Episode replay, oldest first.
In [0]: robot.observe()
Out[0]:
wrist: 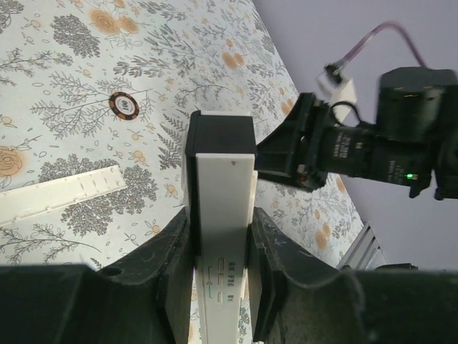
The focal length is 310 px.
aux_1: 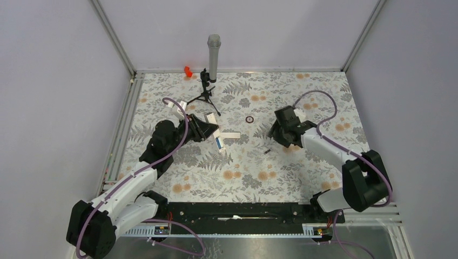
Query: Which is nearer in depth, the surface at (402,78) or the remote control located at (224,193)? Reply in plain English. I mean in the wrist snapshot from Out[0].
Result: It looks like the remote control located at (224,193) is nearer.
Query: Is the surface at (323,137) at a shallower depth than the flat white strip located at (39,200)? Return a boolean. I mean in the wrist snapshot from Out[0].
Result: false
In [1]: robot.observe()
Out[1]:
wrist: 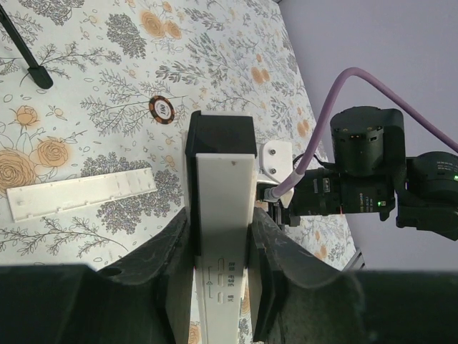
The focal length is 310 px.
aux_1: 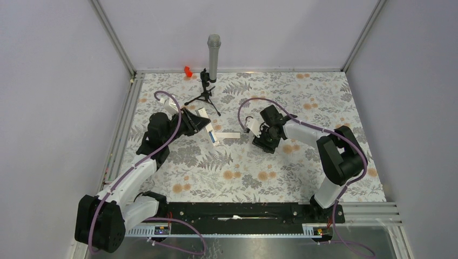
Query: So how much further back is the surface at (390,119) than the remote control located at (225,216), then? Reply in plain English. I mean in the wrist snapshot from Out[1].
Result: by 18.2 cm
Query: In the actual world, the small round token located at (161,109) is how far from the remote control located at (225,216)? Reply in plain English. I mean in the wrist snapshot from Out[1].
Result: roughly 32.6 cm
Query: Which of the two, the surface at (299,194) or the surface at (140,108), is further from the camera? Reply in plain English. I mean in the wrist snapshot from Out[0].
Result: The surface at (299,194), it's more distant.
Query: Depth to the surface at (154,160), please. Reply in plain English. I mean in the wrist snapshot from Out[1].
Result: 38.2 cm from the camera.
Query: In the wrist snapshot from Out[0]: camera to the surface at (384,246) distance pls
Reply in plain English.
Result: Roughly 80.2 cm from the viewpoint.
